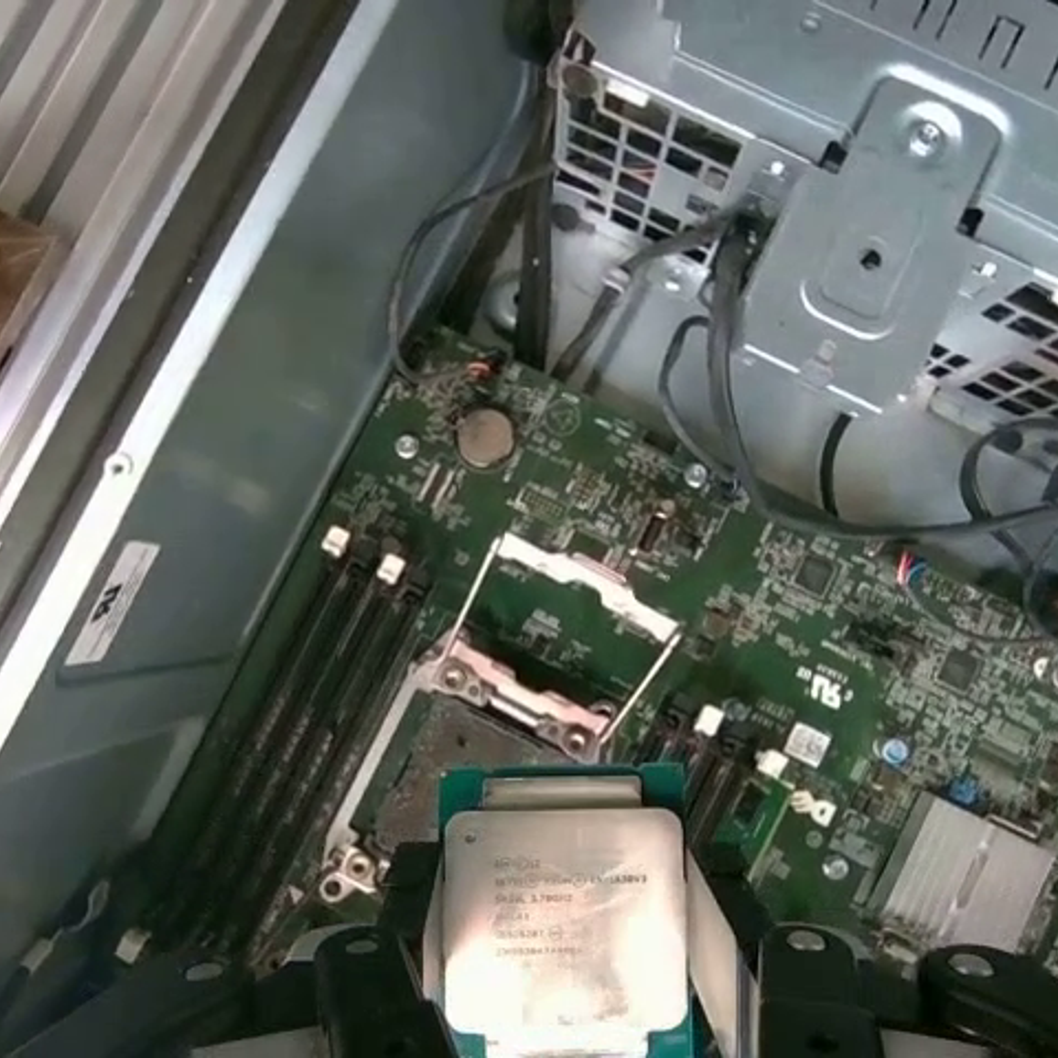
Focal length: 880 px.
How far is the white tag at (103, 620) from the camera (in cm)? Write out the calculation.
Actual span ≈ 3.0 cm
Endpoints: (81, 664), (144, 543)
Apparent span = sqrt((144 - 81)^2 + (664 - 543)^2) = 136 px
Depth = focal length * actual span / apparent span = 880 * 3.0 / 136 = 19.4 cm
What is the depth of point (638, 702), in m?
0.298
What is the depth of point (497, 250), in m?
0.326
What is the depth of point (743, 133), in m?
0.231
